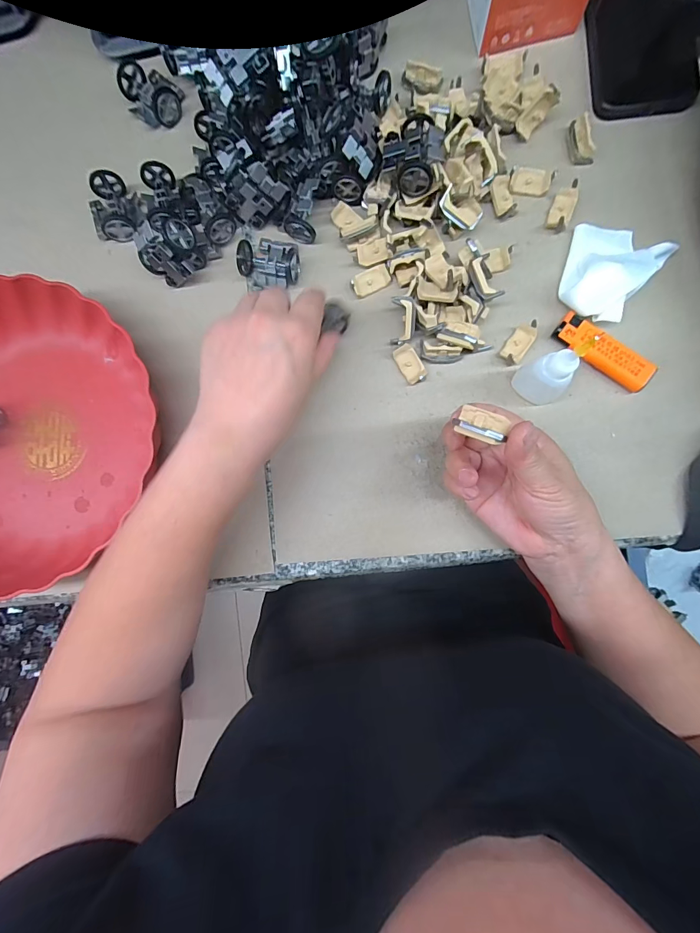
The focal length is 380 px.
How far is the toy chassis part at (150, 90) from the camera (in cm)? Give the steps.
Edges: (116, 73), (181, 118)
True size ≈ 7.3 cm
Size in the image = √((181 − 116)² + (118 − 73)²) = 79 px
Distance from the camera = focal length × true size ÷ size in the image = 380 × 7.3 ÷ 79 = 35.1 cm
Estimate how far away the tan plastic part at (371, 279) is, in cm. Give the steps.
Edges: (352, 289), (389, 273)
True size ≈ 3.5 cm
Size in the image = √((389 − 352)² + (289 − 273)²) = 40 px
Distance from the camera = focal length × true size ÷ size in the image = 380 × 3.5 ÷ 40 = 33.2 cm
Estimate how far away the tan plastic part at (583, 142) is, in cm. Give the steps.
Edges: (578, 116), (588, 165)
True size ≈ 4.1 cm
Size in the image = √((588 − 578)² + (165 − 116)²) = 50 px
Distance from the camera = focal length × true size ÷ size in the image = 380 × 4.1 ÷ 50 = 31.2 cm
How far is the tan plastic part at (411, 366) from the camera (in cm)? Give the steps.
Edges: (398, 346), (420, 382)
True size ≈ 3.5 cm
Size in the image = √((420 − 398)² + (382 − 346)²) = 42 px
Distance from the camera = focal length × true size ÷ size in the image = 380 × 3.5 ÷ 42 = 31.7 cm
